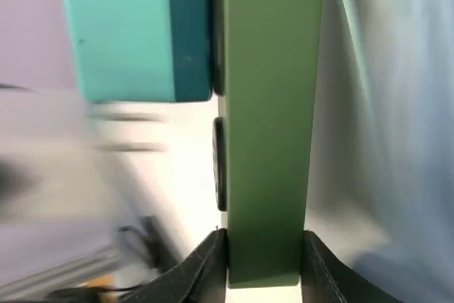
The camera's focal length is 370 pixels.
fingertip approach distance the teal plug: 25 millimeters
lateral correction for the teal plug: Left
